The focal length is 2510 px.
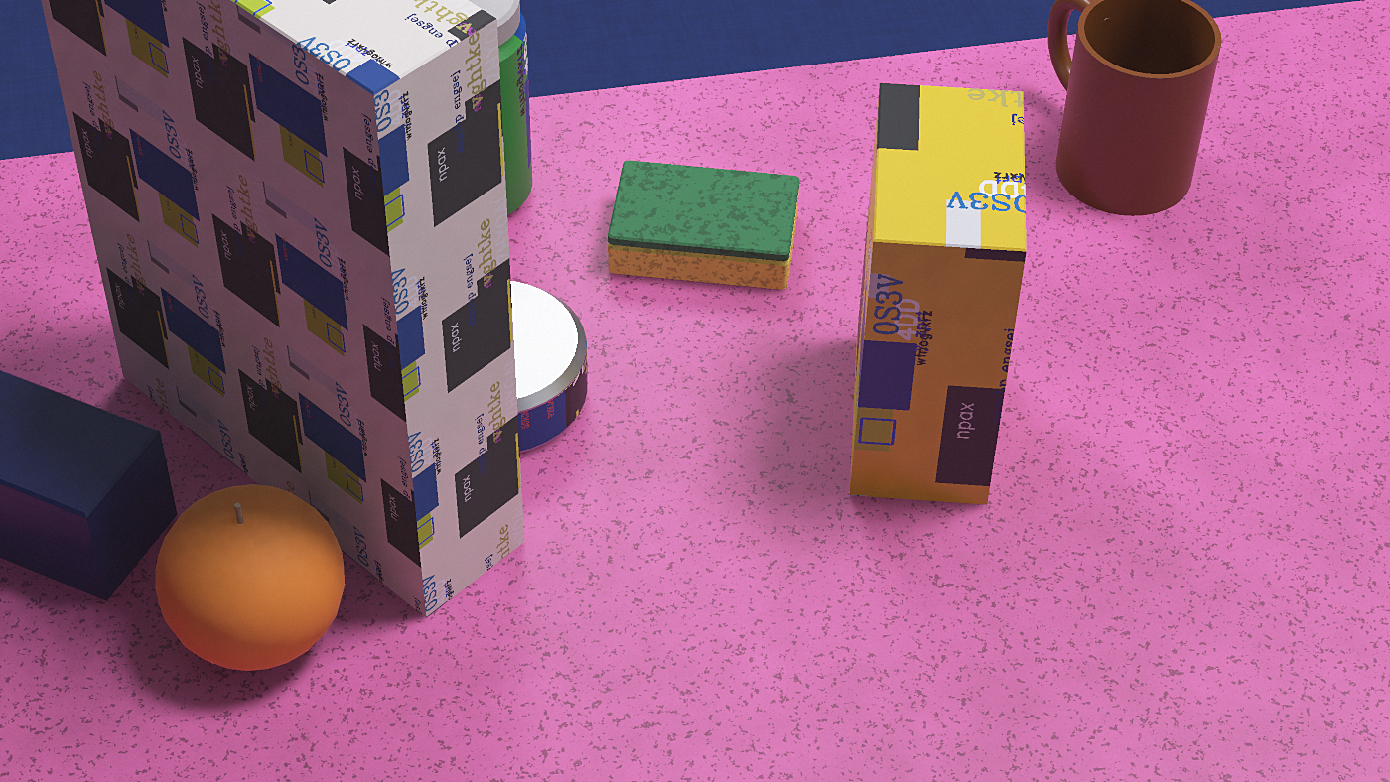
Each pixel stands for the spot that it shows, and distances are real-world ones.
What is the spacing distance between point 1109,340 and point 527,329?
27.5 cm

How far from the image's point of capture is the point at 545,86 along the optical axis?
94.77 inches

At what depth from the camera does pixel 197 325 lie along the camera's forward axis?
3.483 feet

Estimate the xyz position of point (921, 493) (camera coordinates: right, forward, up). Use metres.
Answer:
(0.100, 1.106, -0.045)

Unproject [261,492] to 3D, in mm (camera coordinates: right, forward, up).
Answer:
(-176, 1020, -41)

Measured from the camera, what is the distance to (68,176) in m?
1.247

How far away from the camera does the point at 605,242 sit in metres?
1.221

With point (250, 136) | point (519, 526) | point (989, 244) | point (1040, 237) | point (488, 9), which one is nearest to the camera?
point (250, 136)

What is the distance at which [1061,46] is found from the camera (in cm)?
127.0

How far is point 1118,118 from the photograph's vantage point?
3.931 feet

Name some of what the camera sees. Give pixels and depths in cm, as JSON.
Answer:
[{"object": "mug", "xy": [1129, 113], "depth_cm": 119.3}, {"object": "sponge", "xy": [703, 224], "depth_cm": 119.3}]

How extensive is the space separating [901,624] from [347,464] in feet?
0.795

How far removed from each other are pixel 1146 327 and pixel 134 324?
1.534ft

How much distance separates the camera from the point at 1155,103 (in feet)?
3.894

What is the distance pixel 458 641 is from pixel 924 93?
11.94 inches

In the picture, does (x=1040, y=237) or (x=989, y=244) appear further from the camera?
(x=1040, y=237)

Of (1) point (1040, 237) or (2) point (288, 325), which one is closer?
(2) point (288, 325)

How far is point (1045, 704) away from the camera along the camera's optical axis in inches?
40.77
